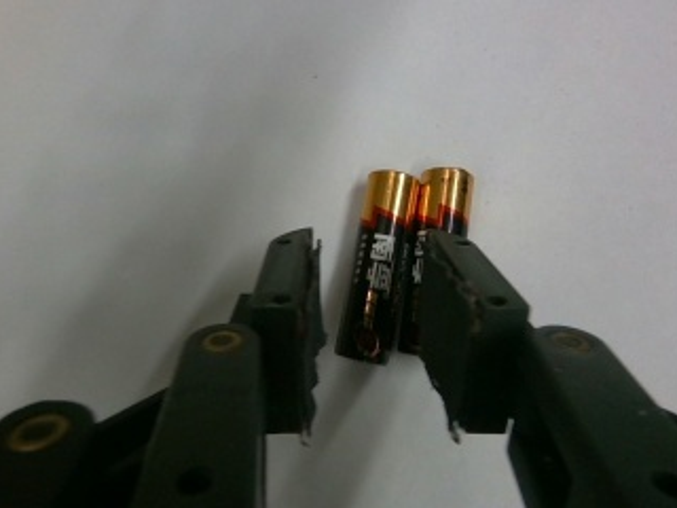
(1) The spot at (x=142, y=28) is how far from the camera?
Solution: It's about 13 cm away.
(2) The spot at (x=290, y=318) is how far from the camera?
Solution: It's about 7 cm away.
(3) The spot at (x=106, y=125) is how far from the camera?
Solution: It's about 13 cm away.
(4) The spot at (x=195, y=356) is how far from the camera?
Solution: It's about 7 cm away.
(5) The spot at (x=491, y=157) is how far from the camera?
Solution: It's about 14 cm away.
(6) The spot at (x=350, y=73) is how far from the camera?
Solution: It's about 14 cm away.
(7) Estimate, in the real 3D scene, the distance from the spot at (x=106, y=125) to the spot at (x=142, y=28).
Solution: About 3 cm apart.
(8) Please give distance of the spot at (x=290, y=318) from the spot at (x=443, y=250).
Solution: Best guess: 3 cm.
